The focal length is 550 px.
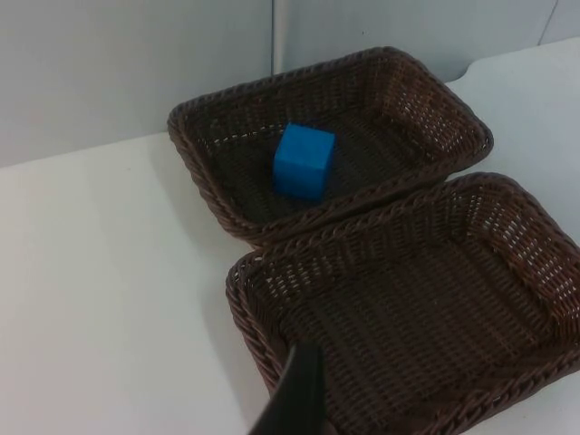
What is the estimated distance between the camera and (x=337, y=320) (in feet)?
1.591

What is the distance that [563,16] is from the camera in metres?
0.763

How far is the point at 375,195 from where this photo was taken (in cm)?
50.3

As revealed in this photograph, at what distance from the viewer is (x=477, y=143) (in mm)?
557

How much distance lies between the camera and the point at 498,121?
2.241 feet

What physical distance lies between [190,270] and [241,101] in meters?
0.187

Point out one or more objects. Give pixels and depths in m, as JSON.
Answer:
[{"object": "blue cube", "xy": [303, 160], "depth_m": 0.525}]

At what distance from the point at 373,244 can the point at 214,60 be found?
0.265 m

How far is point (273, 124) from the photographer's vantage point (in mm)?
618

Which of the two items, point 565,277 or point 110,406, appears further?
point 565,277

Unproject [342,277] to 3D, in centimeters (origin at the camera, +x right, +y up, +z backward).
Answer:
(4.4, -4.7, -50.9)

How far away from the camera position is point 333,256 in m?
0.493

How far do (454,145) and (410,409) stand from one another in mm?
284

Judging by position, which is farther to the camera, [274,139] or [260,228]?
[274,139]

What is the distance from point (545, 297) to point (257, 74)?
0.379 meters

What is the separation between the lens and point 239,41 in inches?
23.23

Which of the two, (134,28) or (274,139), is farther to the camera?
(274,139)

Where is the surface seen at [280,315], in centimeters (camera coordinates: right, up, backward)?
(-1.2, -7.8, -48.4)
